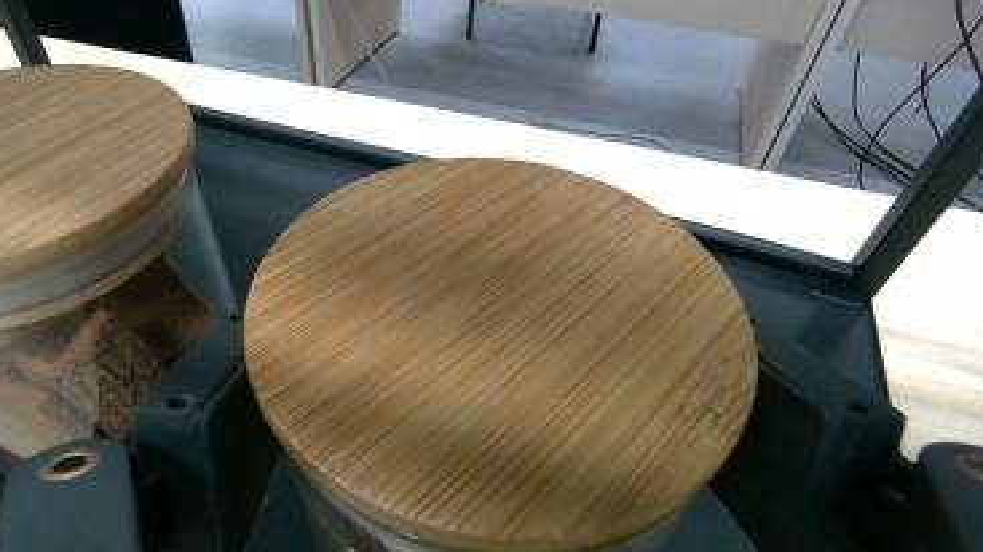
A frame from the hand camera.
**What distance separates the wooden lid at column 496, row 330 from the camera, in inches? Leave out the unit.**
2.5

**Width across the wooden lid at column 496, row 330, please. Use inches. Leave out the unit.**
2.2

